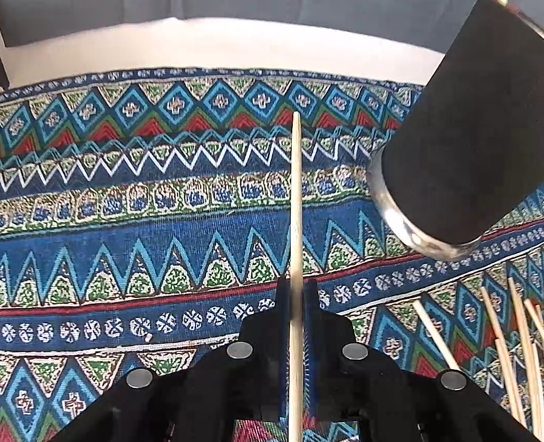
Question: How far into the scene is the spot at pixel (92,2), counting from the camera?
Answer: 257 millimetres

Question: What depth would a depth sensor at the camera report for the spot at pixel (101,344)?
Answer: 146 millimetres

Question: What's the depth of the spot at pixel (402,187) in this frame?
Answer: 206 millimetres

